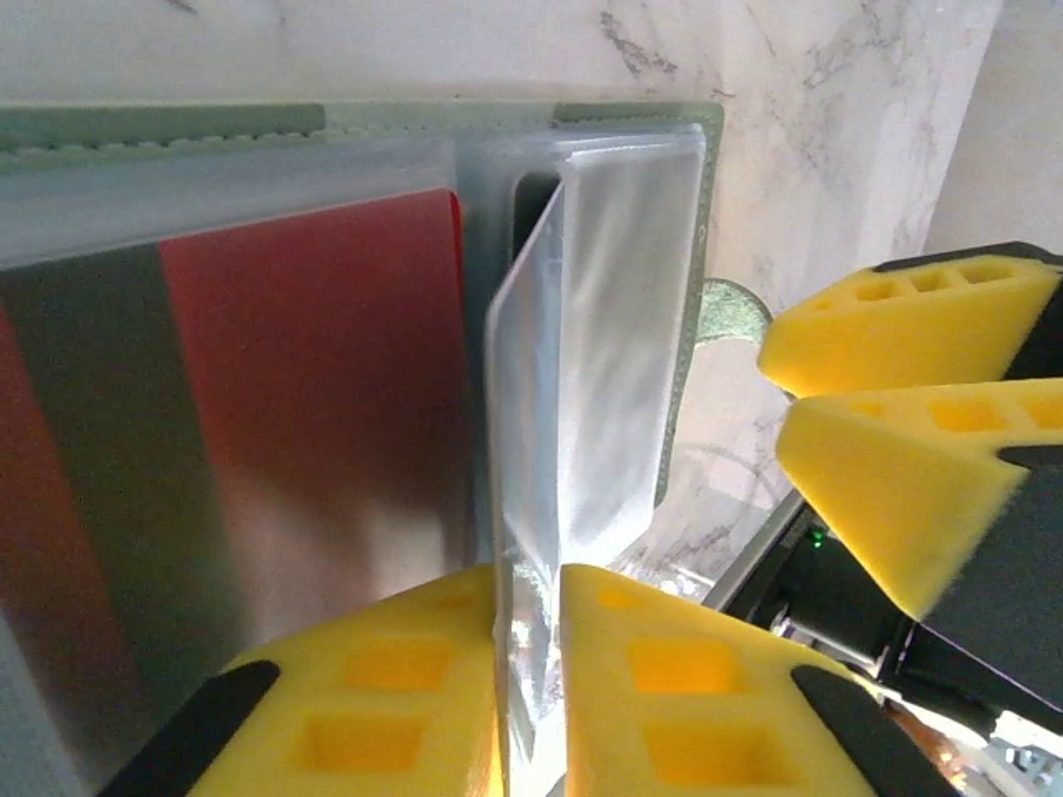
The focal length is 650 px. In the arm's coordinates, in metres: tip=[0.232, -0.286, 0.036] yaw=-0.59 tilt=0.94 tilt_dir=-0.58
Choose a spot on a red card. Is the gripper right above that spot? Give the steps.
Red card: pixel (316, 382)
Where the gripper would land: (446, 547)
Gap right in the picture: about -0.018 m
Gap up in the picture: about 0.038 m
Picture right, in the arm's axes = (cos(yaw), sin(yaw)) = (cos(-0.59), sin(-0.59)) = (0.831, -0.556)
Picture up, in the arm's axes = (-sin(yaw), cos(yaw)) = (0.556, 0.831)
Move = gap right * picture right + gap up * picture up = -0.018 * (0.831, -0.556) + 0.038 * (0.556, 0.831) = (0.006, 0.042) m
Goal = tip + move = (0.232, -0.286) + (0.006, 0.042) = (0.238, -0.244) m
Distance to move = sqrt(0.006^2 + 0.042^2) = 0.042 m
Lined up (within 0.02 m)? 0.042 >= 0.02, so no
